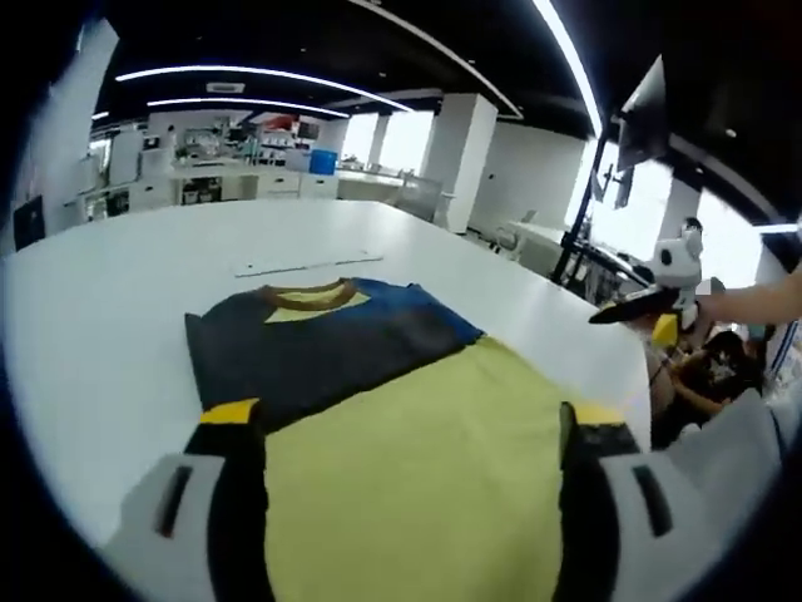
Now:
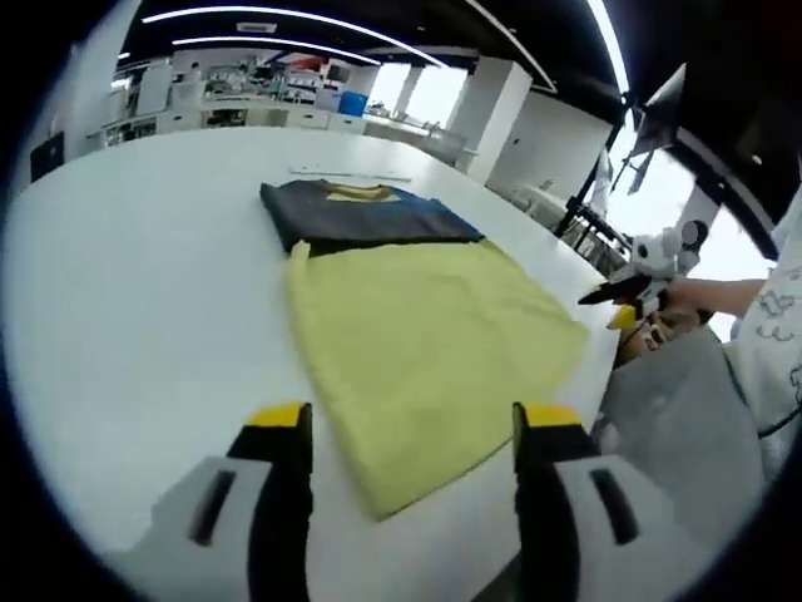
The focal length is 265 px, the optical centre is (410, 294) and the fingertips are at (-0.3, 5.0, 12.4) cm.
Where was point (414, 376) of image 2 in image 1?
out of view
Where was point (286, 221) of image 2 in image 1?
[207, 375]
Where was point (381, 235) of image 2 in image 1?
[343, 380]
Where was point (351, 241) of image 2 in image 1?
[301, 404]
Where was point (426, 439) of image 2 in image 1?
out of view
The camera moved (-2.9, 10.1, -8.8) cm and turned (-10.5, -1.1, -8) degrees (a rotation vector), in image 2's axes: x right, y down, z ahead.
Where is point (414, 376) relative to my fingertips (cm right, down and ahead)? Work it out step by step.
Same point in image 1: out of view, so can't triangulate
Estimated depth ~ 18.9 cm
Right of the camera ~ 0.2 cm
Down from the camera ~ 6.1 cm
Offset = (right, down, depth) - fingertips = (0.2, 6.1, 18.9) - (-0.3, 5.0, 12.4) = (0.5, 1.1, 6.5) cm
Is that point where the fingertips would close? no
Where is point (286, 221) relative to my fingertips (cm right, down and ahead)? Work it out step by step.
Same point in image 1: (207, 375)
Lens distortion: too large to triangulate
Estimated depth ~ 27.0 cm
Right of the camera ~ -14.2 cm
Down from the camera ~ -8.3 cm
Offset = (right, down, depth) - fingertips = (-14.2, -8.3, 27.0) - (-0.3, 5.0, 12.4) = (-13.9, -13.3, 14.6) cm
Is that point where the fingertips would close? no
